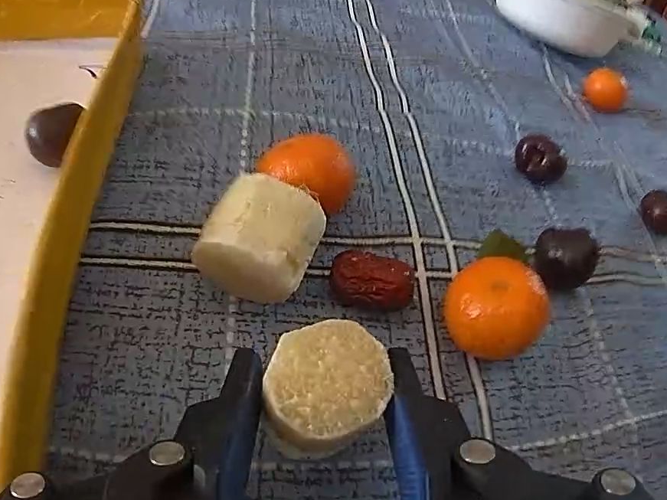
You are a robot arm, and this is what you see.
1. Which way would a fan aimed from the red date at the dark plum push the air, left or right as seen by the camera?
left
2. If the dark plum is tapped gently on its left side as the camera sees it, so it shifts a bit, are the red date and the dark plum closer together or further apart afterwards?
closer together
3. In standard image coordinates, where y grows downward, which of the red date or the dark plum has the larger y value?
the red date
